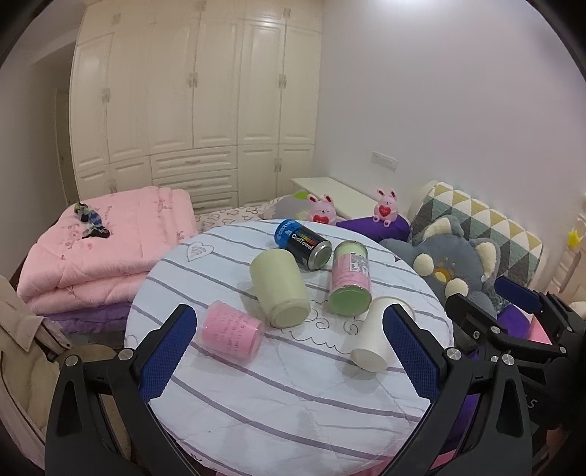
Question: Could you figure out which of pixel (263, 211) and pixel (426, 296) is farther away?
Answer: Pixel (263, 211), it's more distant.

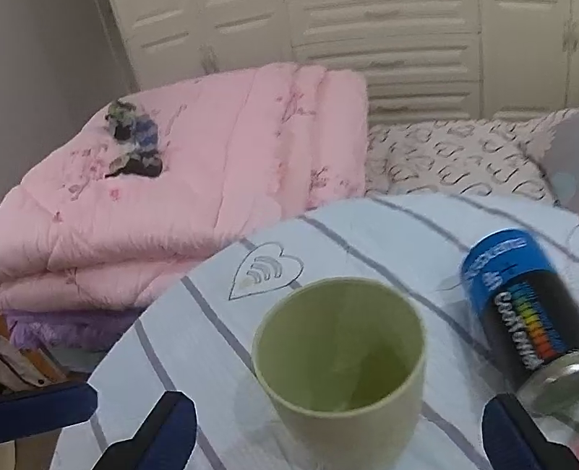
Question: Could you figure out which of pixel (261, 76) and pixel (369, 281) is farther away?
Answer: Pixel (261, 76), it's more distant.

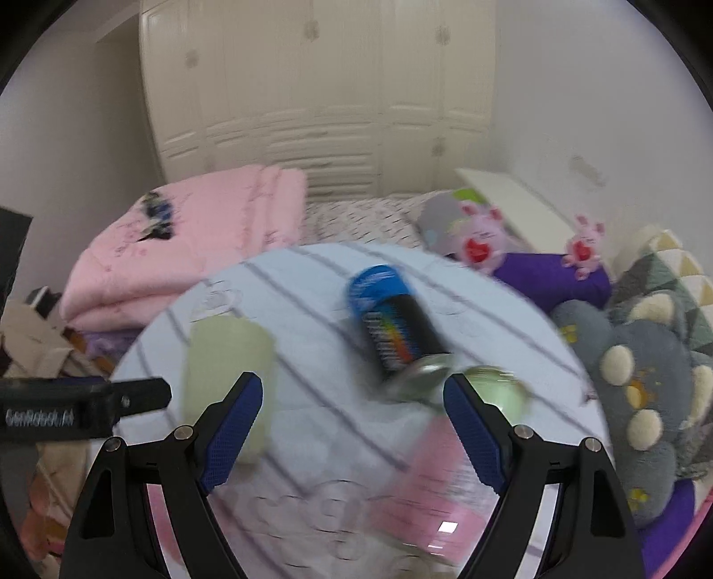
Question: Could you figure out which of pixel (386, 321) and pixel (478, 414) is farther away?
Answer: Pixel (386, 321), it's more distant.

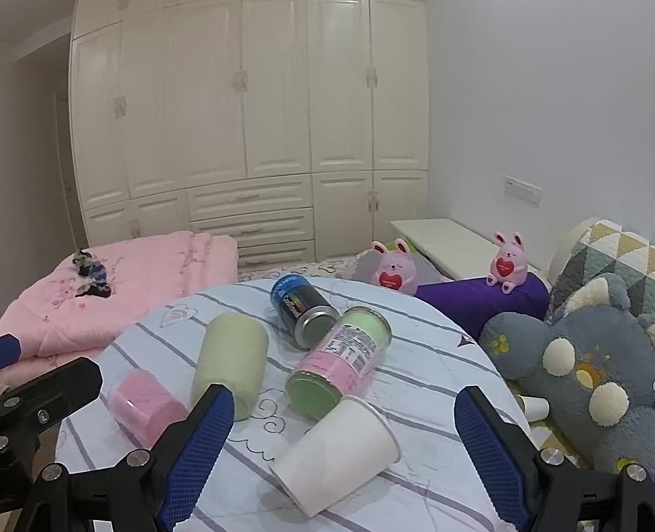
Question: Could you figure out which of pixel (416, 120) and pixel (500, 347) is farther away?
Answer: Pixel (416, 120), it's more distant.

